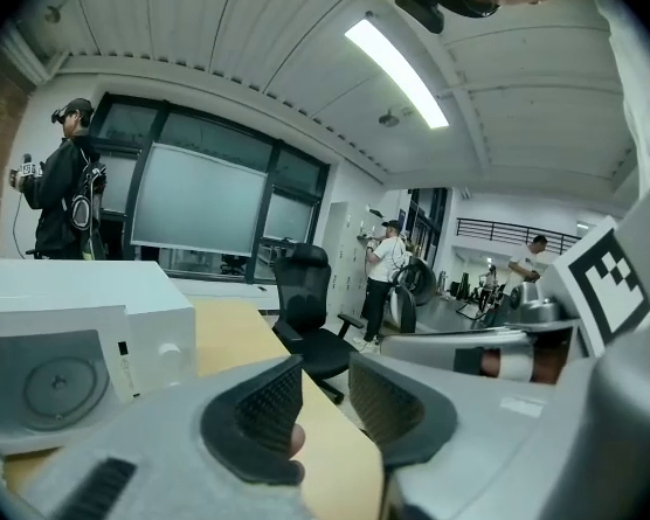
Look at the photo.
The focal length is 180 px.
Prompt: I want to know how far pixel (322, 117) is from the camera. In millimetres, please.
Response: Maybe 2078 millimetres.

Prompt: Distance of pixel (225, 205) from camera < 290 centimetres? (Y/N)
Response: Y

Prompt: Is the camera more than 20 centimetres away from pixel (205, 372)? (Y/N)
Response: Y

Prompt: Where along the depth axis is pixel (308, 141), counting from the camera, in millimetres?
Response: The depth is 2319 millimetres.

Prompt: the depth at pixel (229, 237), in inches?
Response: Estimated at 89.5 inches.

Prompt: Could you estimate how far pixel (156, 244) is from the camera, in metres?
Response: I'd say 1.705 metres.

